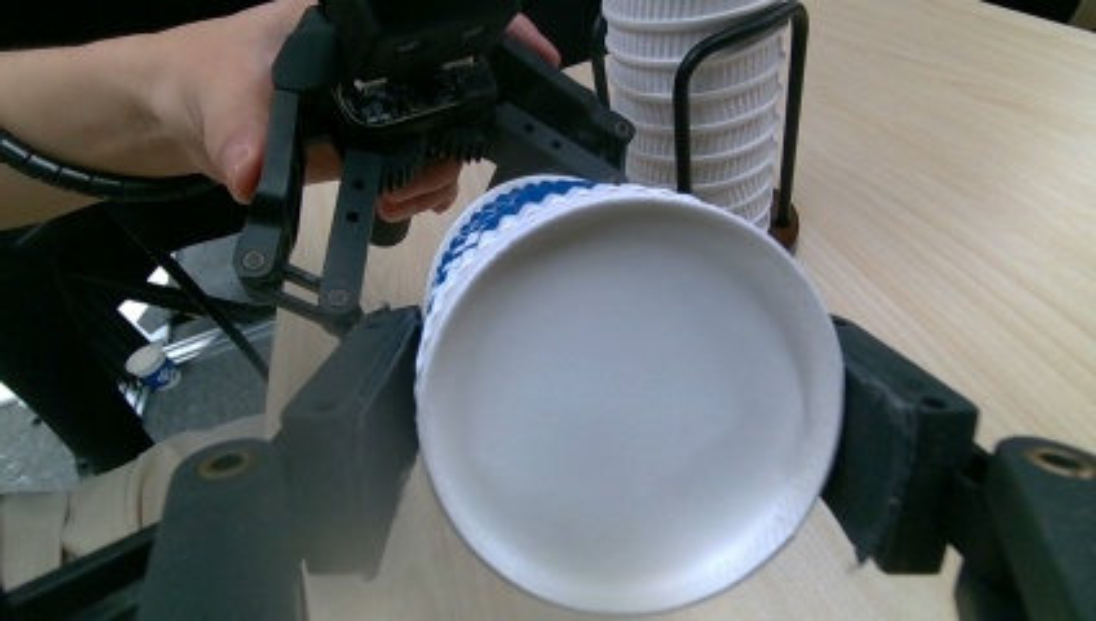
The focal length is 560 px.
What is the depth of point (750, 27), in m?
0.214
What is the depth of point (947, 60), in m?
0.413
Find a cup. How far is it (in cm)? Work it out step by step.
Position in the image: (629, 379)
Edge pixels: (418, 376), (839, 424)
Size in the image = sqrt((839 - 418)^2 + (424 - 376)^2) = 424 px
True size ≈ 5.8 cm
Depth = focal length * true size / size in the image = 560 * 5.8 / 424 = 7.7 cm
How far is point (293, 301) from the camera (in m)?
0.149
